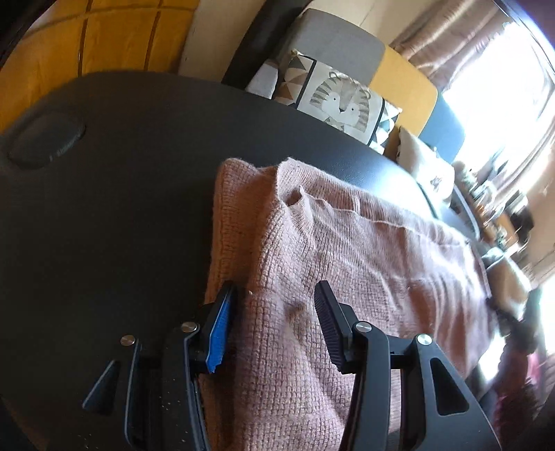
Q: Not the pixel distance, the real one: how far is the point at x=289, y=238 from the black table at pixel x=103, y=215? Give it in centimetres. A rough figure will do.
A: Best guess: 15 centimetres.
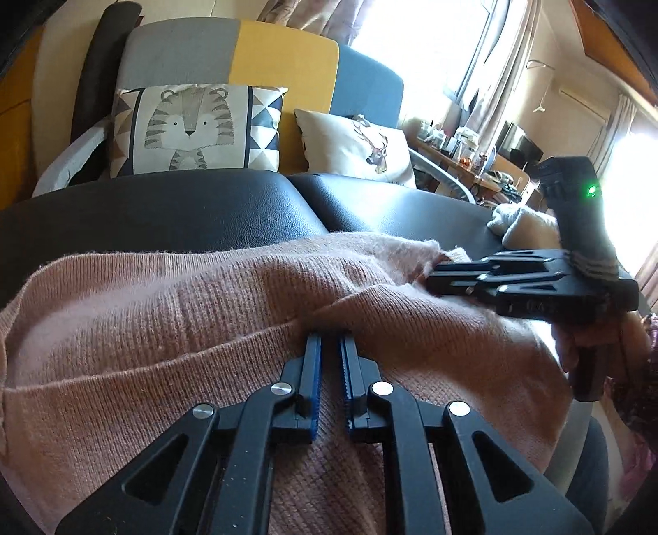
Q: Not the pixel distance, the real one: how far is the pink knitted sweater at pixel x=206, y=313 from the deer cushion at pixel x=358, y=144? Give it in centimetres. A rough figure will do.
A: Best guess: 83 centimetres.
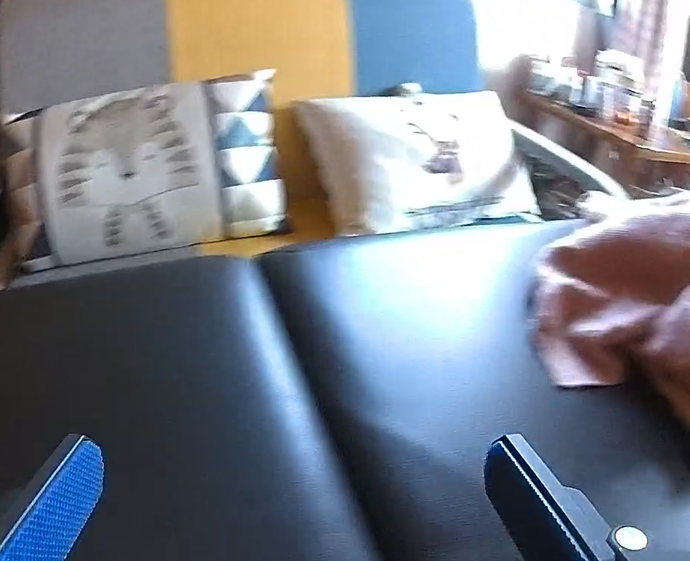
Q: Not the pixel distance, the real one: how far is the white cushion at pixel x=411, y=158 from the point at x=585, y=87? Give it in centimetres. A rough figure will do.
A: Best guess: 88 centimetres.
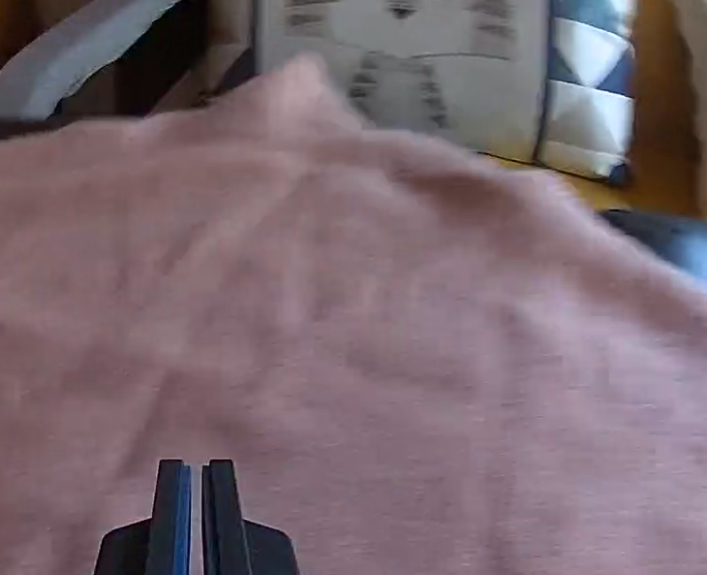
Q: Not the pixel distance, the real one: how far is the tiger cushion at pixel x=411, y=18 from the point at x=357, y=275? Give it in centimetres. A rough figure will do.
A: Best guess: 49 centimetres.
